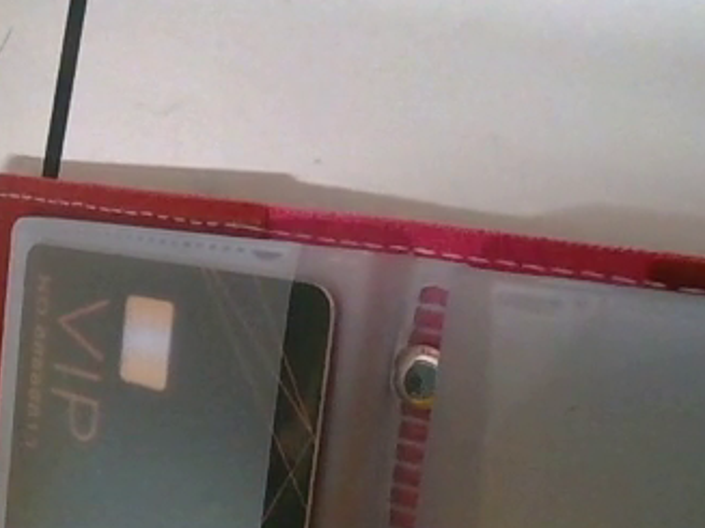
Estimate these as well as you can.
i need the depth for the red card holder at <606, 276>
In inches, please. Use a full sentence.
The range from the camera to the red card holder at <606, 276> is 3.2 inches.
